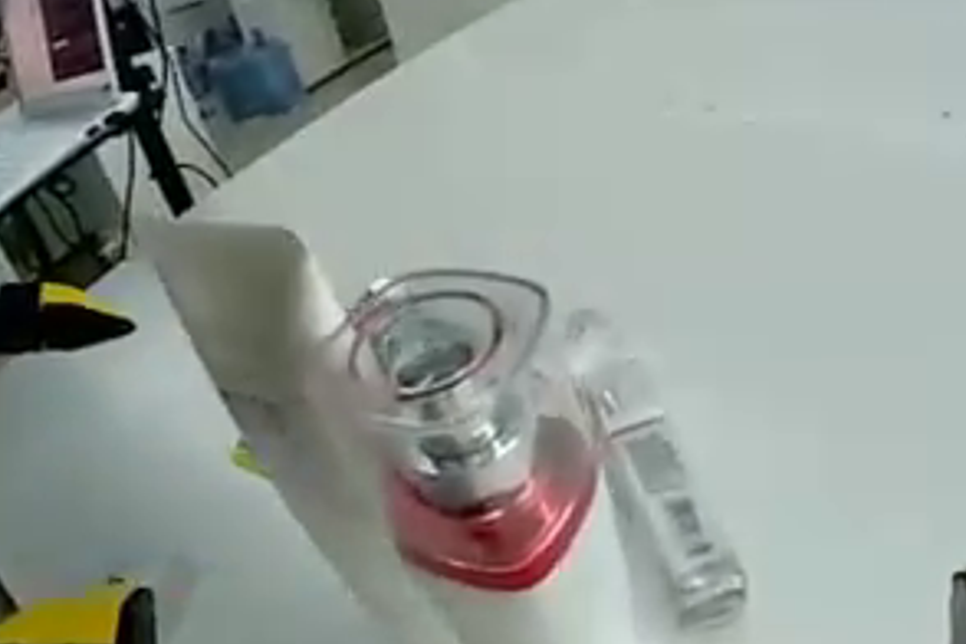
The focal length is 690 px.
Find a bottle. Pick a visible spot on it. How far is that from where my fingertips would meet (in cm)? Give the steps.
Where the fingertips would meet: at (610, 563), depth: about 12.8 cm
Bottle: at (445, 363), depth: about 11.0 cm
Forward = object depth - fingertip depth = 11.0 - 12.8 = -1.8 cm
Right of the fingertips: about -2.9 cm
Down from the fingertips: about -4.2 cm
Total distance = sqrt(forward^2 + right^2 + down^2) = sqrt((-1.8)^2 + (-2.9)^2 + (-4.2)^2) = 5.4 cm
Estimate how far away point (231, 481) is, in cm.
32.3
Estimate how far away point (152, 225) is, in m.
0.130
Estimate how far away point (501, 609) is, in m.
0.129
